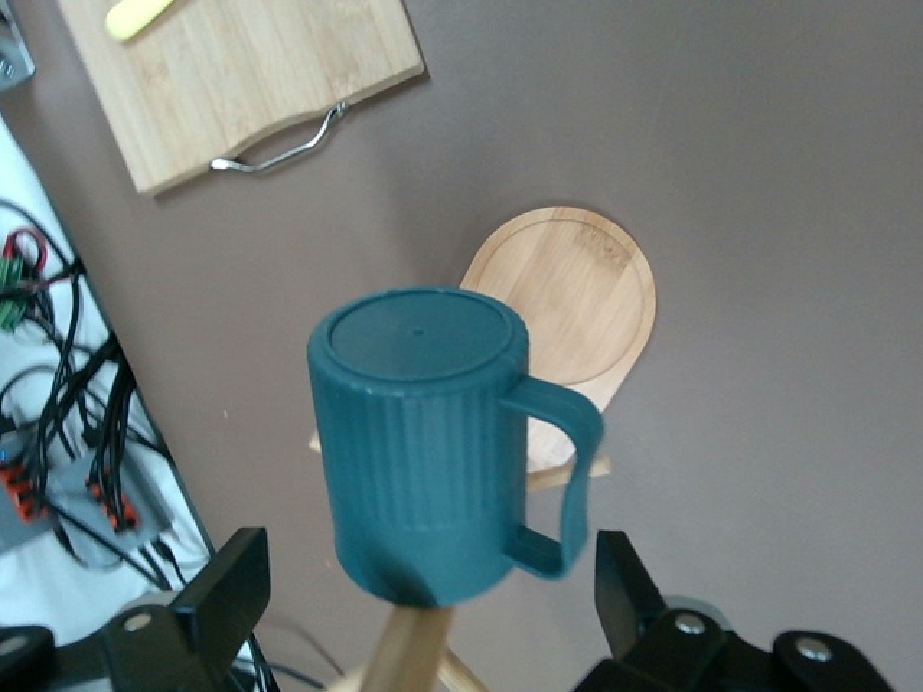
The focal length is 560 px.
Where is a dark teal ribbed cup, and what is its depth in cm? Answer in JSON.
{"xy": [427, 447], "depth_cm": 17.5}
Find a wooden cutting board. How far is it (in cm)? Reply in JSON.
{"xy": [232, 87], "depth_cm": 40.5}
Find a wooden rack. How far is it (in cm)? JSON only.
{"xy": [568, 287], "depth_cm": 40.4}
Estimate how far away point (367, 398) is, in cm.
16.9
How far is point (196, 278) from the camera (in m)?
0.45
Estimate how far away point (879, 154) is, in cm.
36.6
